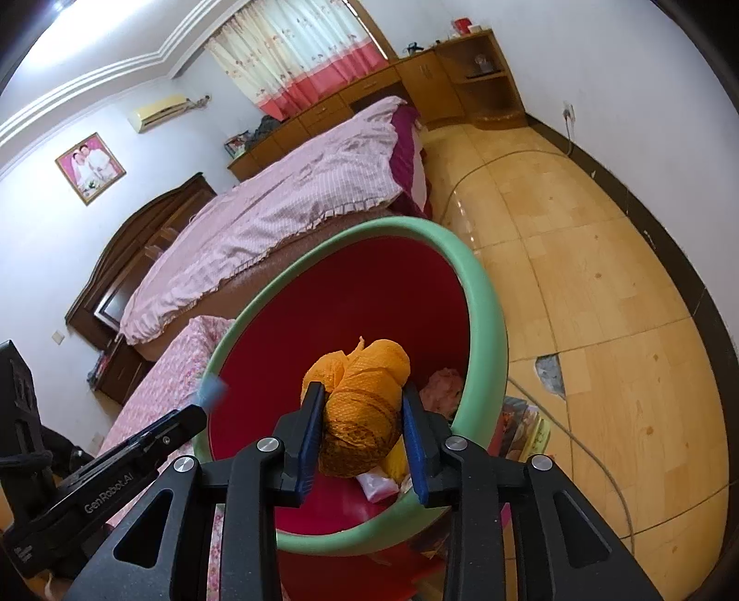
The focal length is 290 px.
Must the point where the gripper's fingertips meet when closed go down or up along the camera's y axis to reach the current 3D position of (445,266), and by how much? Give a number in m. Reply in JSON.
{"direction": "up", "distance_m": 0.067}

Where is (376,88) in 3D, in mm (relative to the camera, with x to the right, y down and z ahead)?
(124, -2184, 2099)

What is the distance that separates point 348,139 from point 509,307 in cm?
85.5

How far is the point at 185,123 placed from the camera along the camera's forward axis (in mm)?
2350

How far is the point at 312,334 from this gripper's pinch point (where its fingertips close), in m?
0.176

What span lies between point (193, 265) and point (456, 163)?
164.2 centimetres

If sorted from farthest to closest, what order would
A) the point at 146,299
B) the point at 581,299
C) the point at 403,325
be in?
the point at 146,299, the point at 581,299, the point at 403,325

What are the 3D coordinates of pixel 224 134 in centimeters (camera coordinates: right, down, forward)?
(-184.7, -241.9, 290.1)

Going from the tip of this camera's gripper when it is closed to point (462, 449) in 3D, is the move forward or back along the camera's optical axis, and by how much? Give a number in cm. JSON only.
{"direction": "back", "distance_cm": 5.7}

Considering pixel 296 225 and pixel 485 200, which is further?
pixel 485 200

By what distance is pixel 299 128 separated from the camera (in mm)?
2514

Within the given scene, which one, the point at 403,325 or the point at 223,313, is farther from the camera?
the point at 223,313

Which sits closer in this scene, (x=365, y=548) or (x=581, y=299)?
(x=365, y=548)

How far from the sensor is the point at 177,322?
108.3cm

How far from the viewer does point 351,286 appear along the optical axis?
0.271 meters

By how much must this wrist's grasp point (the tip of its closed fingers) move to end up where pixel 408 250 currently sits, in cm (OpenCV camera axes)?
(3.2, -8.5, 7.6)

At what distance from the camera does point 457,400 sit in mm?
325

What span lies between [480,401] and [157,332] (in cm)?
156.9

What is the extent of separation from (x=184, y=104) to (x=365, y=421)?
394.5cm

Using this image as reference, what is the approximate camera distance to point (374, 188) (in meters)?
0.613

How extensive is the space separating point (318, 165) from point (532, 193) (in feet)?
3.115

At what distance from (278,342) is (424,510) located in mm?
224

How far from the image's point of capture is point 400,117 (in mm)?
1378

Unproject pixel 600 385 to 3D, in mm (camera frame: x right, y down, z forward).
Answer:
(571, 165, 496)

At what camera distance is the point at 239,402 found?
242 millimetres

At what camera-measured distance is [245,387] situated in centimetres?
25.3

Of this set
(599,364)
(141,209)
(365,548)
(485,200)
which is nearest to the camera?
(365,548)
